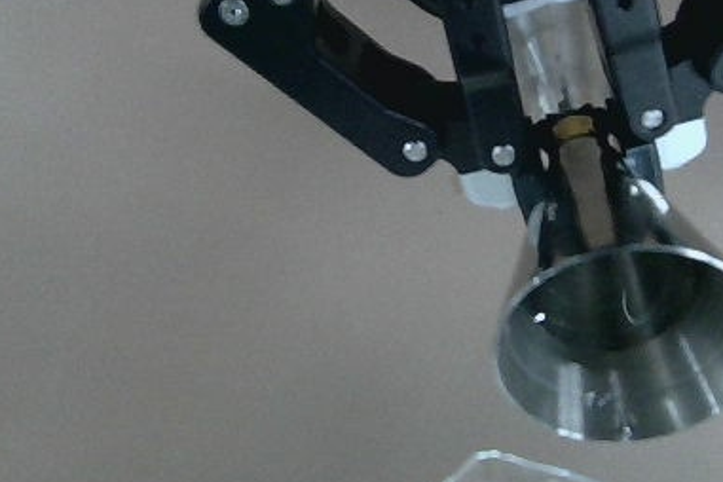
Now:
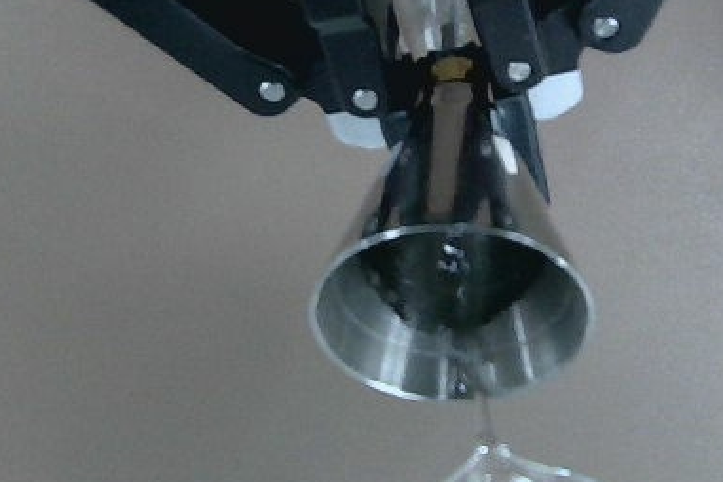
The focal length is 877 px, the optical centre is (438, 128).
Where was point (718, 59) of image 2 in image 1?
out of view
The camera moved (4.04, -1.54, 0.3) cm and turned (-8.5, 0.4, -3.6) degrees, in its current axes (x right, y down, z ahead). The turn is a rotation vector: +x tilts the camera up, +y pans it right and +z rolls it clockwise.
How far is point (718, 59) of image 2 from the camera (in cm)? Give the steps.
Match in image 1: out of view, so can't triangulate
Depth: about 37.0 cm
